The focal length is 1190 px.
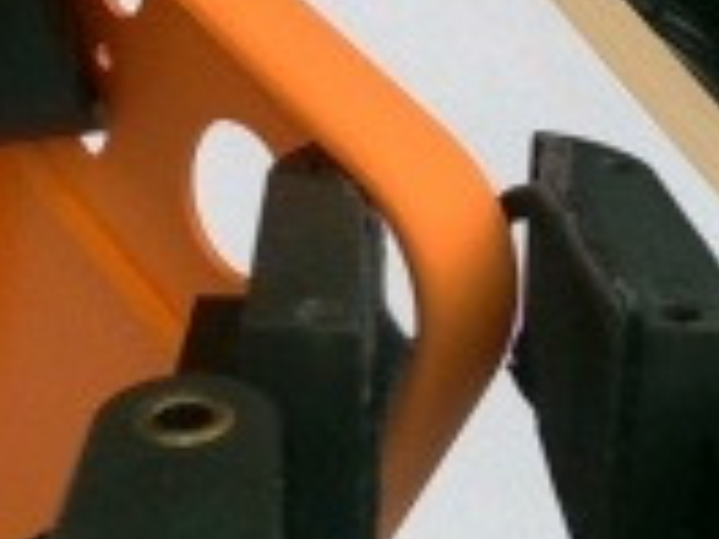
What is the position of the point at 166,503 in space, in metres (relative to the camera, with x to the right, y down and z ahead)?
(-0.010, 0.012, 0.061)

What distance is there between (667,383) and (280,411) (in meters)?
0.023

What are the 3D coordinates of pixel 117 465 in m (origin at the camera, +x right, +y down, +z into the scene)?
(-0.013, 0.010, 0.064)

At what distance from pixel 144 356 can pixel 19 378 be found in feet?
0.099

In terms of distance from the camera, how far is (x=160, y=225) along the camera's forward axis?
0.396ft

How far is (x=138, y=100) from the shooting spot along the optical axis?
11.5 cm

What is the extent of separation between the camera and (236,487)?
0.205 ft

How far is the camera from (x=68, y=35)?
0.385ft

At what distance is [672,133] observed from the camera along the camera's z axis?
0.505 m

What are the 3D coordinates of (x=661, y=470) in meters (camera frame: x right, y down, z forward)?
(0.018, 0.012, 0.074)

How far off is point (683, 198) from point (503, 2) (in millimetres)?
103

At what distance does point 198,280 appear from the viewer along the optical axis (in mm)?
119

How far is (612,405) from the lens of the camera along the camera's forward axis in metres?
0.073

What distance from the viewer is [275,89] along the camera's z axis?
0.091 metres

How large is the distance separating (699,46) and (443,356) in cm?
199.7

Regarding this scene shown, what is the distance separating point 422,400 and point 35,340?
0.075 meters

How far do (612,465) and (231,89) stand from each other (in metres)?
0.046

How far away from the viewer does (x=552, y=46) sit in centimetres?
45.7
